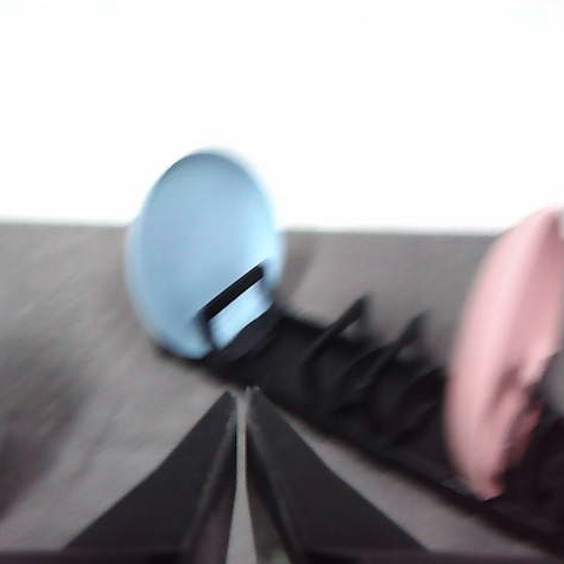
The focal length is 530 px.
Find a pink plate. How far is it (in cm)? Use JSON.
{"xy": [504, 410], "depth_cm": 40.9}
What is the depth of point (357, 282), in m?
0.647
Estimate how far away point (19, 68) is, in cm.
75.0
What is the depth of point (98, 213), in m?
0.851
